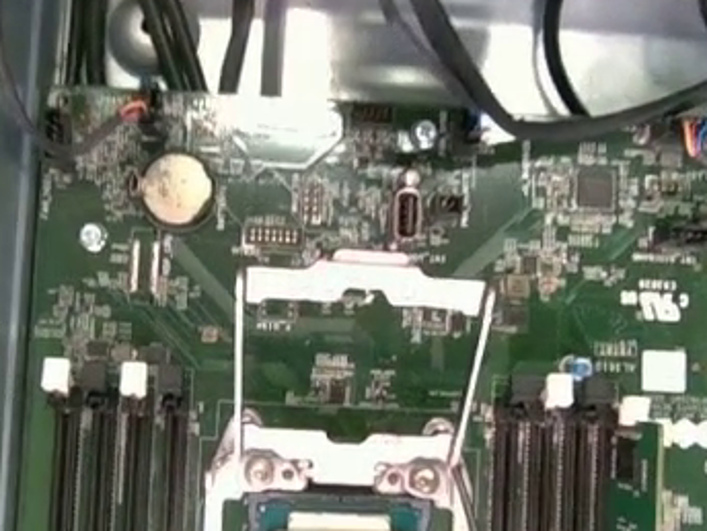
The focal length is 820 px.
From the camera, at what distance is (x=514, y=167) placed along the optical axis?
0.809 ft

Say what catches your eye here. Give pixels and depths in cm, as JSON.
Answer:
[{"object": "cpu cover", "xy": [358, 289], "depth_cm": 23.6}]

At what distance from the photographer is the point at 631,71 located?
26.8 cm

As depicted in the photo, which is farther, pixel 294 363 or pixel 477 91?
pixel 294 363

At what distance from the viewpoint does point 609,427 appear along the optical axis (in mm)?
230

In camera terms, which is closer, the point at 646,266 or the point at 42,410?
the point at 42,410

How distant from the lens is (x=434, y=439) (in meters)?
0.23

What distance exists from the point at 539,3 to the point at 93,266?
16.2 cm

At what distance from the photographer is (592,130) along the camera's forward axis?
0.24 m

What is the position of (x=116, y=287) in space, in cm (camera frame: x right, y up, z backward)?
(-6.8, -0.6, -23.1)

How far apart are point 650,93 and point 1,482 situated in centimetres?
22.8

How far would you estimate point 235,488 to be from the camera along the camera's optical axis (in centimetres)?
22.4

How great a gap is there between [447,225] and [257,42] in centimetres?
8.4

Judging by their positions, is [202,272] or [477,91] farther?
[202,272]

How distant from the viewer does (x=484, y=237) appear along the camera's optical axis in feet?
0.80

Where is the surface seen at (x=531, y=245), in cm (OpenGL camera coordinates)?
(5.2, 0.5, -24.4)

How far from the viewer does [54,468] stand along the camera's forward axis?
8.63 inches

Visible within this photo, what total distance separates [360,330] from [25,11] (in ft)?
0.42
